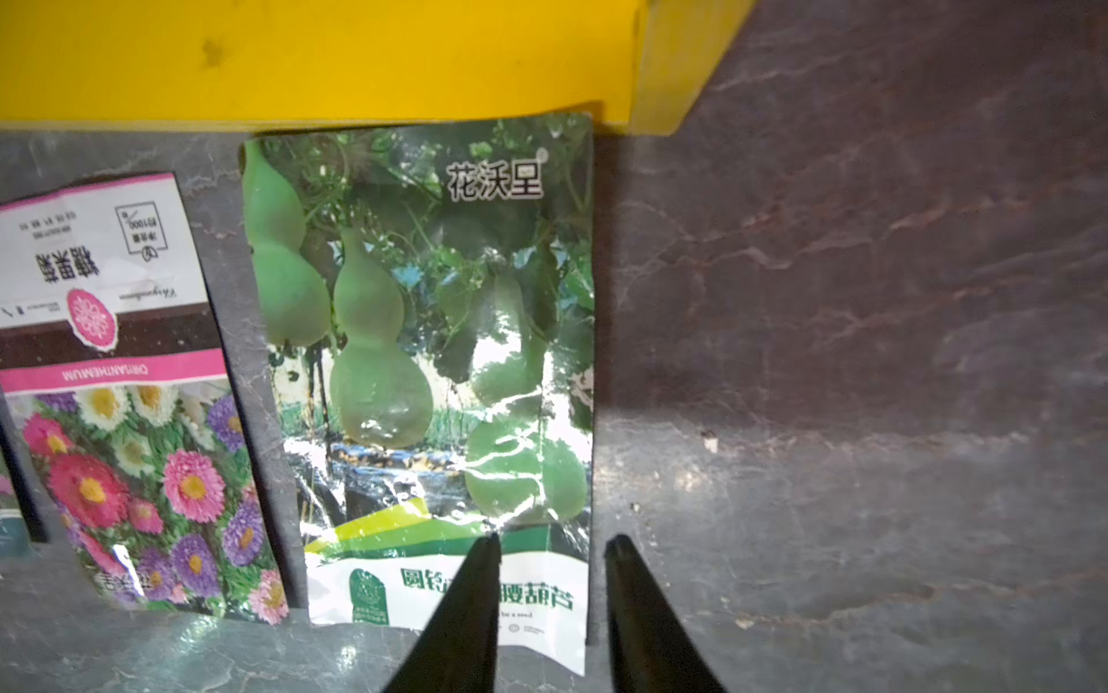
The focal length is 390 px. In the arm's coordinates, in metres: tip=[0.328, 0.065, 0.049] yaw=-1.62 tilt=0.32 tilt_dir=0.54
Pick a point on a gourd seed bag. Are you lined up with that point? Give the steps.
Gourd seed bag: pixel (420, 360)
Spot straight below the gripper: (568, 480)
Error right in the image ≈ -0.052 m
Error up in the image ≈ 0.035 m
Image right, in the arm's axes = (cos(yaw), sin(yaw)) = (cos(-1.62), sin(-1.62)) = (-0.049, -0.999)
Image up, in the arm's axes = (-sin(yaw), cos(yaw)) = (0.999, -0.049)
Move = error right · image right + error up · image up = -0.052 · (-0.049, -0.999) + 0.035 · (0.999, -0.049) = (0.038, 0.050) m
Target = tip + move = (0.328, 0.065) + (0.038, 0.050) = (0.366, 0.115) m
Distance to move = √(0.038² + 0.050²) = 0.063 m
Lined up (within 0.02 m)? 0.063 ≥ 0.02, so no
